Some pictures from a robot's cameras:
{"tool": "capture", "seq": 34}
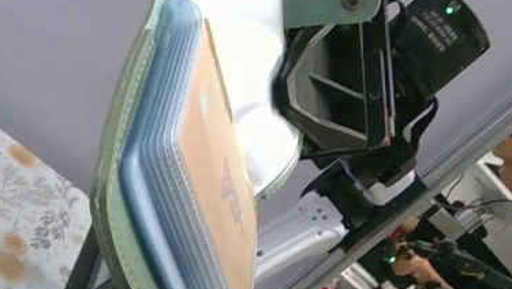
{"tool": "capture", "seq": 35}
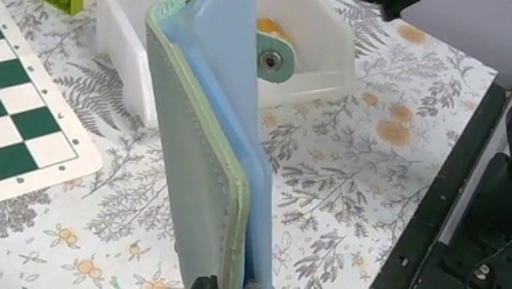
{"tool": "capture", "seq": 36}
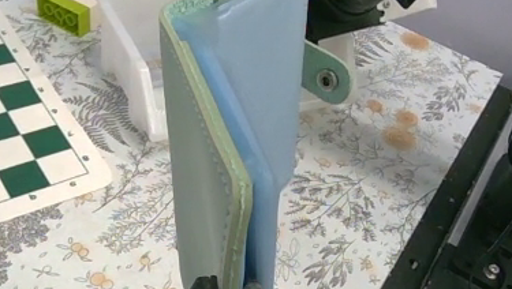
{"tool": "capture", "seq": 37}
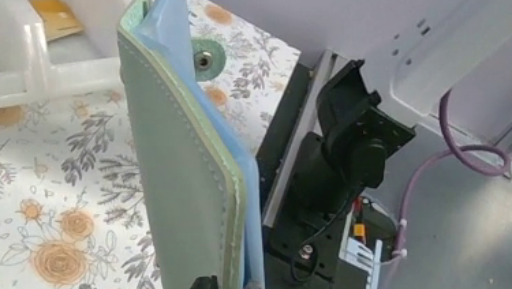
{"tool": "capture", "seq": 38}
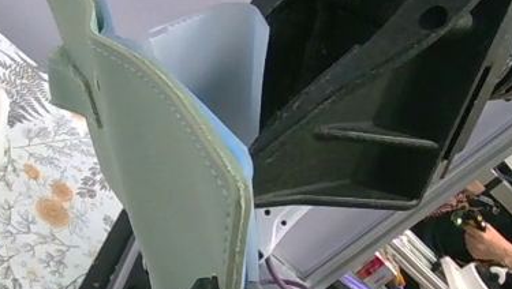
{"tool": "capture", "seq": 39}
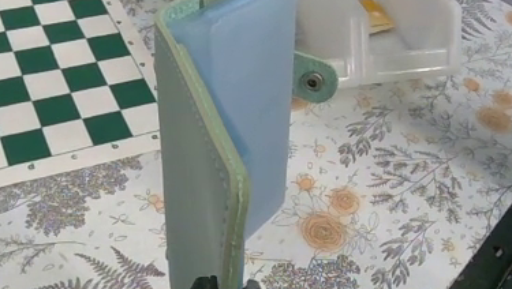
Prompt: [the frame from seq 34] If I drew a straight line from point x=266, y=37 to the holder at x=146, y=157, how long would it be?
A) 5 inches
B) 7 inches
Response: A

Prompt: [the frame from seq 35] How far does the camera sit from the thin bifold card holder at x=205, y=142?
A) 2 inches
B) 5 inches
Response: B

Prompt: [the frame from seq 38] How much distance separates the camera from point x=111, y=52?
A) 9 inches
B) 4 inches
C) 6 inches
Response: C

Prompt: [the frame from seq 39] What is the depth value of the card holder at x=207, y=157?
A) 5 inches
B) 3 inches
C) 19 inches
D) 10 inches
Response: A

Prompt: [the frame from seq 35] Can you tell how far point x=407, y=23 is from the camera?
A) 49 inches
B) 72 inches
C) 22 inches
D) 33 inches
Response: D

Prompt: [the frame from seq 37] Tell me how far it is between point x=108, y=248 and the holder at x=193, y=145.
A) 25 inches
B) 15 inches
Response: B

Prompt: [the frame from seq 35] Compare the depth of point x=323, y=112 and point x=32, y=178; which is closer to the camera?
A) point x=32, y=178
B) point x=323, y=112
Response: A

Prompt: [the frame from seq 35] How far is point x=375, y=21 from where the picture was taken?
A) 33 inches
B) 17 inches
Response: A

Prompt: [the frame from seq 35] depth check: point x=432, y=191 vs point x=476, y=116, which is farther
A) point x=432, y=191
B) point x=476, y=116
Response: B

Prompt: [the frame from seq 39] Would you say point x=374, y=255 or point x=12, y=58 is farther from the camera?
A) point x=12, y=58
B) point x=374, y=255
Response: A

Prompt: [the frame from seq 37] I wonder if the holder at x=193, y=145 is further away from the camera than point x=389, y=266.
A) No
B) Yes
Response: A

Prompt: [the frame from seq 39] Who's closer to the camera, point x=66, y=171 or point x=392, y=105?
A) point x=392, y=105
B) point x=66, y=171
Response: B

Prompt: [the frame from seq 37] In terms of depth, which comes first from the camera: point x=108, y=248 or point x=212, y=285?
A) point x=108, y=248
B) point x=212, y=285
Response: B

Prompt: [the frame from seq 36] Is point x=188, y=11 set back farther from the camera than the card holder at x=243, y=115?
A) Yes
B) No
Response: A

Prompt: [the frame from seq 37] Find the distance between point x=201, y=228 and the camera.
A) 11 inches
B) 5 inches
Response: B

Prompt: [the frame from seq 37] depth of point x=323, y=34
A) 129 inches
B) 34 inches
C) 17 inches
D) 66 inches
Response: B

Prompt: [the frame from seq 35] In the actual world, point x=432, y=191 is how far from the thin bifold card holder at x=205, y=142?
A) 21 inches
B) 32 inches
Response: A

